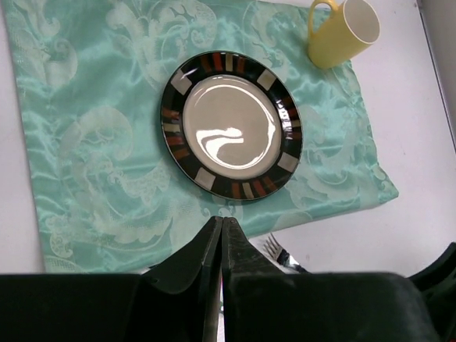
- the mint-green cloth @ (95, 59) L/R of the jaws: Left
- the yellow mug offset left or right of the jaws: 184 mm to the right
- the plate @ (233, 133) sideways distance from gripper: 5 mm to the right
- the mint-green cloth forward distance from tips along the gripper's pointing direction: 292 mm
